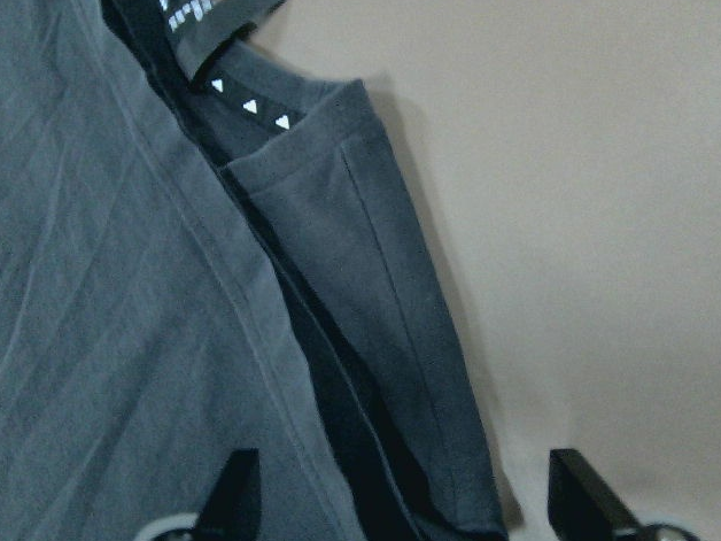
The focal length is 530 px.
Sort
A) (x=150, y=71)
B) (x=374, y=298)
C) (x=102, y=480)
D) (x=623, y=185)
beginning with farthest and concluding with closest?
(x=150, y=71) > (x=102, y=480) > (x=374, y=298) > (x=623, y=185)

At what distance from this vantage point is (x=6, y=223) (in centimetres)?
25.7

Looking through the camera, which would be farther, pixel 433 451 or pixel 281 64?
pixel 281 64

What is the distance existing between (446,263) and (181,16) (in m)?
0.156

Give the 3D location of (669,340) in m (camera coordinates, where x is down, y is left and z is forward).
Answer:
(0.019, -0.084, 0.143)

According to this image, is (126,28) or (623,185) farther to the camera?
(126,28)

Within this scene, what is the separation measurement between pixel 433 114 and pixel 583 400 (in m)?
0.102

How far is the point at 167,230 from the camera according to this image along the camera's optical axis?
210 mm

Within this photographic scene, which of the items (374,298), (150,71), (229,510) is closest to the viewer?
(229,510)

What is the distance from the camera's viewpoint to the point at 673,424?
0.141m

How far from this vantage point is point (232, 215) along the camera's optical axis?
196mm

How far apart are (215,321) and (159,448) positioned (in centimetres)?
5.1

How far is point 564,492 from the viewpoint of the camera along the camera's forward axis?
126 mm

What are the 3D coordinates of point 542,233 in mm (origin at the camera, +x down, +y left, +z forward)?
(-11, -55, 160)

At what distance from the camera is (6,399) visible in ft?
0.759

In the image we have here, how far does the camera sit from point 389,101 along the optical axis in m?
0.189

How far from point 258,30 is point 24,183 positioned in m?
0.138

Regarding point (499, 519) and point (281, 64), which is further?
point (281, 64)

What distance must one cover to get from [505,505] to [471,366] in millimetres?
42

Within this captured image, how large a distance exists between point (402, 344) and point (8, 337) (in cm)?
18.5

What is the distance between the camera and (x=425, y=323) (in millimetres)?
170

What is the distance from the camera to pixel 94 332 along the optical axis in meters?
0.219

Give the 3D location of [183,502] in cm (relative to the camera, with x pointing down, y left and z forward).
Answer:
(8.2, 6.2, 18.7)
